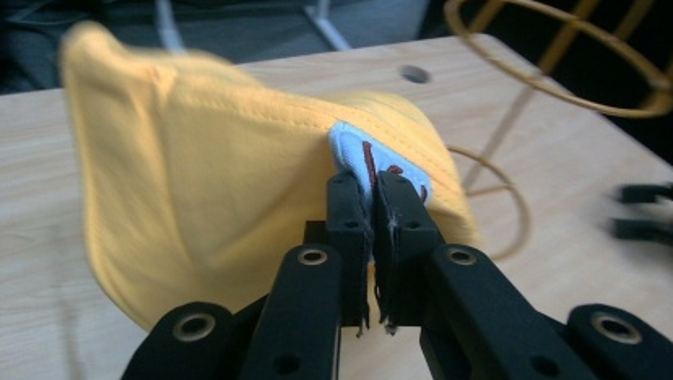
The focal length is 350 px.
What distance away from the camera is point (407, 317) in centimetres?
8.6

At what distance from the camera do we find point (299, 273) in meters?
0.069

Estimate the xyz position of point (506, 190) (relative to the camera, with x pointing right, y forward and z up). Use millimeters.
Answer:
(197, 410, -1)

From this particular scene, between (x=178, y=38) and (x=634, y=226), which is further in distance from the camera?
(x=178, y=38)

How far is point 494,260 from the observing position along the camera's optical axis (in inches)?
13.57

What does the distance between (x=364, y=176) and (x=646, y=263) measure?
1.398 ft

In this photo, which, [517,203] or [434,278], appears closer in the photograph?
[434,278]

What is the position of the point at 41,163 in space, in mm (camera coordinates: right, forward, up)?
(-277, 324, 25)

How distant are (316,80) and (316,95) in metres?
0.034

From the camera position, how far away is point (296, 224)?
0.156 m

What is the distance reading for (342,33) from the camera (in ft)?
6.137

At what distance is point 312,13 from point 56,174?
184.9cm

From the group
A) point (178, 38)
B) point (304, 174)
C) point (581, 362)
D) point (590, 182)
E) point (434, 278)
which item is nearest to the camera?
point (581, 362)

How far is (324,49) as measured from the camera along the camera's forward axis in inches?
69.74

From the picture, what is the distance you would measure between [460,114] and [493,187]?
0.135 m

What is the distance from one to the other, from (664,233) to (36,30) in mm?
2110

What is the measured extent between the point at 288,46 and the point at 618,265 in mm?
1661

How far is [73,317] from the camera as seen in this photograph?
0.249 meters

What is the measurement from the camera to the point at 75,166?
0.328 m

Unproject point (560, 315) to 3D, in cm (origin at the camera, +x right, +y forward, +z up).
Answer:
(20.2, 31.8, -11.4)

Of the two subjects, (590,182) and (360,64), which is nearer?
(590,182)

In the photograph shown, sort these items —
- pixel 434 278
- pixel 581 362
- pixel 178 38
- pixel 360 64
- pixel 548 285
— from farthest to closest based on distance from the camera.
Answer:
pixel 178 38 > pixel 360 64 > pixel 548 285 > pixel 434 278 > pixel 581 362

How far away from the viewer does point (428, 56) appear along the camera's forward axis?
59.0 cm
